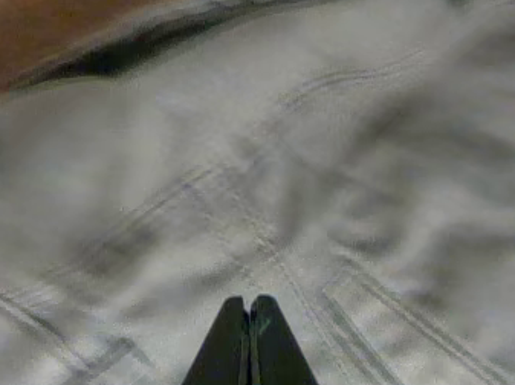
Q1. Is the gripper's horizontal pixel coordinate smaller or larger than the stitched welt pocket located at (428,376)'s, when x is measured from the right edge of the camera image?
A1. Larger.

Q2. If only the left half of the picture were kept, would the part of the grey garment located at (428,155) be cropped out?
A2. Yes.

